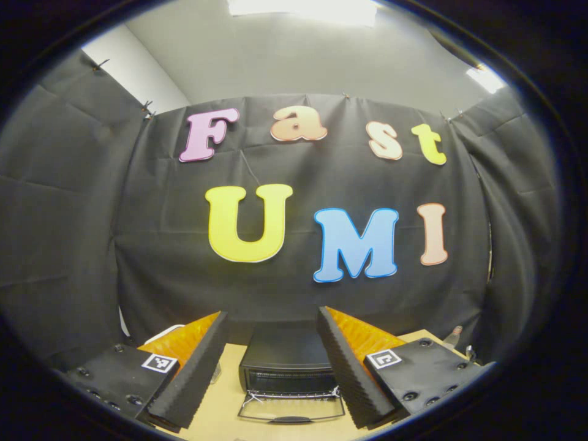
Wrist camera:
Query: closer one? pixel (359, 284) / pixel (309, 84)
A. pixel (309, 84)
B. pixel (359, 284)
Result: B. pixel (359, 284)
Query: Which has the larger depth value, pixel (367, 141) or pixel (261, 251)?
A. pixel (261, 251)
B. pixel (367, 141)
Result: B. pixel (367, 141)
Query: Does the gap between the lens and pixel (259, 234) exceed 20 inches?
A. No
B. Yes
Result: B. Yes
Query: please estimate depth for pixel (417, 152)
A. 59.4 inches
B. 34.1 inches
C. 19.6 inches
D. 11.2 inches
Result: B. 34.1 inches
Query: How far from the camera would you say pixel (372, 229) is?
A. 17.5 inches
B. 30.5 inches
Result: B. 30.5 inches
